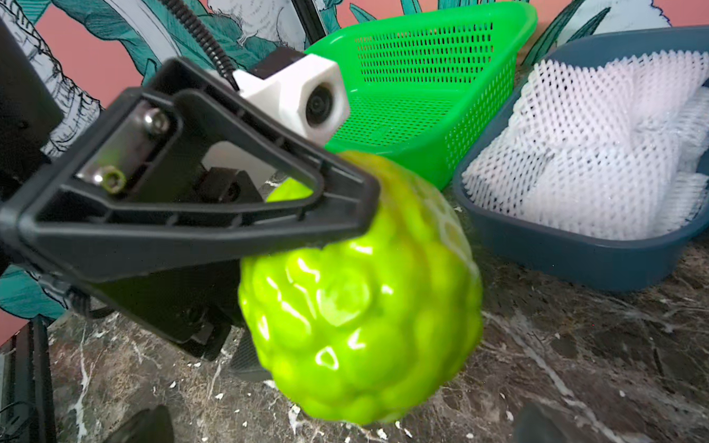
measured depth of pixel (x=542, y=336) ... 10 inches
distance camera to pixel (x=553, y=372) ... 10 inches
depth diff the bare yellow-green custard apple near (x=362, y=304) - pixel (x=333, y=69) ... -4 inches
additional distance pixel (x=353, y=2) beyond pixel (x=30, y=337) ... 5 inches
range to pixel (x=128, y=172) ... 4 inches
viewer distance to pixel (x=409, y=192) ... 4 inches
